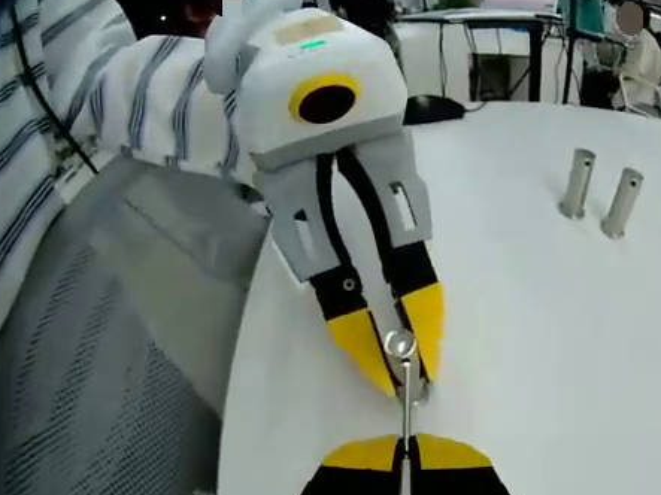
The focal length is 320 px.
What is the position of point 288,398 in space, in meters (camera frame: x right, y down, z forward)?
(-0.030, 0.093, 0.182)

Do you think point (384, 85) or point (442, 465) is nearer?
point (442, 465)

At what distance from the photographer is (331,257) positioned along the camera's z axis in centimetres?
14.8

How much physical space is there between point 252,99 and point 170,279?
18.2cm

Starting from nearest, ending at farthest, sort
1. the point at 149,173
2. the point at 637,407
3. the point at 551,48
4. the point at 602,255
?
the point at 637,407 → the point at 602,255 → the point at 149,173 → the point at 551,48

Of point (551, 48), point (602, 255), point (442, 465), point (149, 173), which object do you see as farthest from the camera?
point (551, 48)

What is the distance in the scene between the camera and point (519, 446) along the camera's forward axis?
118 mm

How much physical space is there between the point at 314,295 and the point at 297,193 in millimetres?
105

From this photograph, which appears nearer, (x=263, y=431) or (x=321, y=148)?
(x=321, y=148)

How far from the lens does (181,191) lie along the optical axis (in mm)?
269

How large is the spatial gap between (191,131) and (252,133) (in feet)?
0.334

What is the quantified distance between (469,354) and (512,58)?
2243 millimetres

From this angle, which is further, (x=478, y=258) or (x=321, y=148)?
(x=478, y=258)

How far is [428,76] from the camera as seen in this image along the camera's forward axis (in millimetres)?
1706

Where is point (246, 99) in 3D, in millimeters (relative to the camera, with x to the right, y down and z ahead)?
(-34, -57, 109)

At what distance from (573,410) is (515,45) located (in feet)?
6.836

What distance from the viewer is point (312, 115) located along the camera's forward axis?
11.9cm

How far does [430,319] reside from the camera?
0.139m

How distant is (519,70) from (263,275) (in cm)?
220.7

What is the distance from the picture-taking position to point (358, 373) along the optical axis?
0.597 ft

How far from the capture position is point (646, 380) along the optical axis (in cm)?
10.7

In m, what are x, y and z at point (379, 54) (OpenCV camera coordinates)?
(0.014, -0.071, 0.100)

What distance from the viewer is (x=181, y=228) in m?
0.260
